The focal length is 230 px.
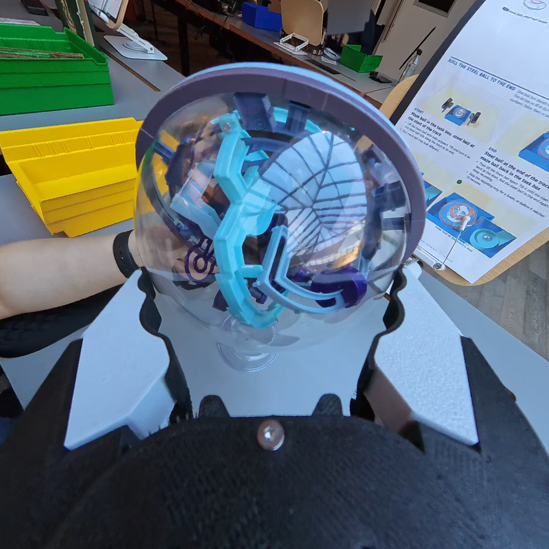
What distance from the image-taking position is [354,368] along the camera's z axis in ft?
1.39

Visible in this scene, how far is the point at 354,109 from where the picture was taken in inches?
3.13

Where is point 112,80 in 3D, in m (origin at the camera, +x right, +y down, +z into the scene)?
(-0.509, -0.608, 0.723)

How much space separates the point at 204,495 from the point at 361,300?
91mm

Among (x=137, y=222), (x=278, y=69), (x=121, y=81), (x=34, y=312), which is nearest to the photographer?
(x=278, y=69)

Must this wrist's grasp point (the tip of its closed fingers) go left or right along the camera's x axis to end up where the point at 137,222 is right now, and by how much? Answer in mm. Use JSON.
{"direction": "left", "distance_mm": 63}

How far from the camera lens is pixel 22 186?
1.402 feet

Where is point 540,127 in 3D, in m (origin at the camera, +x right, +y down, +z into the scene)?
(0.371, -0.205, 0.322)

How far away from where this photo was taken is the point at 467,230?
397mm

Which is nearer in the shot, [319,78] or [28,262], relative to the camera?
[319,78]

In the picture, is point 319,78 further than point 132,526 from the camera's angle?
Yes

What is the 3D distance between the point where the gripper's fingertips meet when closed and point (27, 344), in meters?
0.40

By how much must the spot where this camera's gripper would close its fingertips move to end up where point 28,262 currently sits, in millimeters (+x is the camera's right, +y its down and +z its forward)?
(-322, -3, 150)

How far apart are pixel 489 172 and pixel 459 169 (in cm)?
3.9

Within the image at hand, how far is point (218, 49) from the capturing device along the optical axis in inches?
79.53

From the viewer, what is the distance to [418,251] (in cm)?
42.9

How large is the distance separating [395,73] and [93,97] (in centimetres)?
452.8

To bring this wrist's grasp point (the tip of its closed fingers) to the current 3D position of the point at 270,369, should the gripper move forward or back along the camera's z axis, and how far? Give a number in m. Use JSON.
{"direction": "forward", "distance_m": 0.239}

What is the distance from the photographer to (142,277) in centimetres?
11.3

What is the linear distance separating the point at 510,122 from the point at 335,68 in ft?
5.90

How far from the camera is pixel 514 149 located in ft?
1.12

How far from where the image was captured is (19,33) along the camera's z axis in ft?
1.88

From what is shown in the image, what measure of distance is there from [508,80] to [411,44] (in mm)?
4504

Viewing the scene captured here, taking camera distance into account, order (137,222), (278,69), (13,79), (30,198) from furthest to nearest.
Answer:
(13,79)
(30,198)
(137,222)
(278,69)

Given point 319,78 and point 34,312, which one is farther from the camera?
point 34,312

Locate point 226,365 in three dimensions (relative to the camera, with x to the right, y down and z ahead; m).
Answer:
(-0.079, 0.150, 0.380)

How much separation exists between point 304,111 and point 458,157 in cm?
43.4
